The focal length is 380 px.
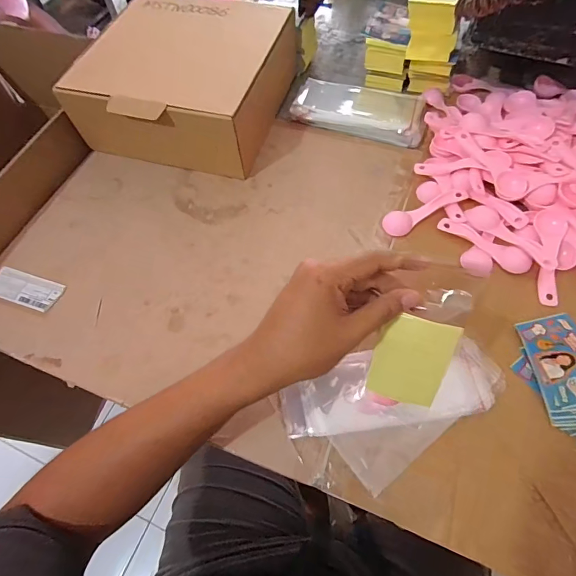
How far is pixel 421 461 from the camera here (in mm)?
363

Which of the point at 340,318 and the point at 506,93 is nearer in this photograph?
the point at 340,318

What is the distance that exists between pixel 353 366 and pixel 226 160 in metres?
0.440

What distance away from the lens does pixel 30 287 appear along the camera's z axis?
47.1 centimetres

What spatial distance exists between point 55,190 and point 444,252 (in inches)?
21.49

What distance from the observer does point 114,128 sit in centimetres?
57.7

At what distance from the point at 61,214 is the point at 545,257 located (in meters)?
0.619

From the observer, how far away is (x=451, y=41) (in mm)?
524

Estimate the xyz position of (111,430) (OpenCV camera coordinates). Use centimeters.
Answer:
(-15.3, 12.3, 33.2)

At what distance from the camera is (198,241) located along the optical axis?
1.618 ft

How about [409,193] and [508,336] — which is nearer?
[508,336]

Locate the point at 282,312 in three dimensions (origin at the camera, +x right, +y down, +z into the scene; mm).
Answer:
(-4, 18, 286)

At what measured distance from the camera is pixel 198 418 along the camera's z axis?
0.301 meters

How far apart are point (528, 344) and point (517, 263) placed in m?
0.098

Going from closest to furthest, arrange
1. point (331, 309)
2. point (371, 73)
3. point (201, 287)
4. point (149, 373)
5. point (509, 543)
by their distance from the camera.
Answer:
point (331, 309) < point (509, 543) < point (149, 373) < point (201, 287) < point (371, 73)

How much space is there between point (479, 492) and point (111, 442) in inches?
12.97

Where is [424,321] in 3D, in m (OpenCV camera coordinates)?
(0.110, 0.027, 0.309)

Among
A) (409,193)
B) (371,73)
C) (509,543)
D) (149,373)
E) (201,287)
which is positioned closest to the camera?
(509,543)

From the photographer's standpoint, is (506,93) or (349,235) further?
(506,93)

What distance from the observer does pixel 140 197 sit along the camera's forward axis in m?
0.541

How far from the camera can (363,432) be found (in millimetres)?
377

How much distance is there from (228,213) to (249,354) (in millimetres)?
273

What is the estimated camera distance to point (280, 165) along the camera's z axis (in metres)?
0.560
